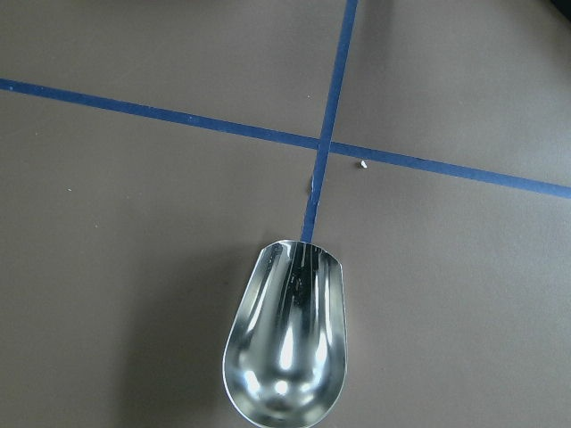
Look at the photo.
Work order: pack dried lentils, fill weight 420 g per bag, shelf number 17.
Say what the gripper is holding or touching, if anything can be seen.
No gripper fingers can be clearly seen, so nothing can be confirmed as held or touched.
Distance of pixel [429, 94] from camera < 0.7 m?
Yes
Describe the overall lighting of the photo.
Dim and somewhat dark.
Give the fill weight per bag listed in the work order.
The fill weight is 420 g per bag.
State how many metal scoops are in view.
There is one metal scoop in view.
How far is pixel [473, 182] to the metal scoop at [287, 342]? Reply in plain English.
About 0.218 m, straight-line.
